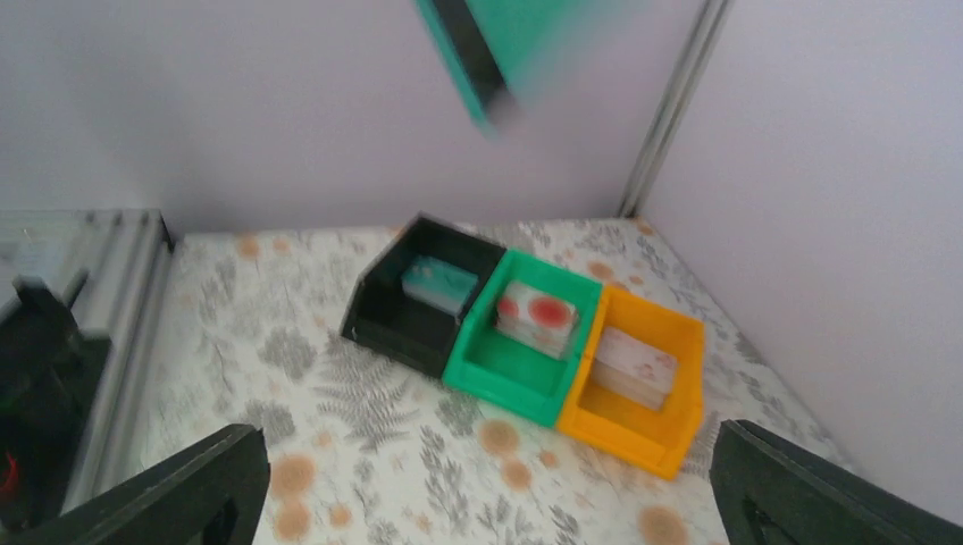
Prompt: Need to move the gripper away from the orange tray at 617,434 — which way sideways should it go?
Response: Left

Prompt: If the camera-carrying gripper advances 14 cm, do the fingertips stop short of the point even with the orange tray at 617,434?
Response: Yes

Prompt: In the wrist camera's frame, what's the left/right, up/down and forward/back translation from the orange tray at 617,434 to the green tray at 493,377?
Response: 11.8 cm to the left, 5.1 cm up and 2.0 cm forward

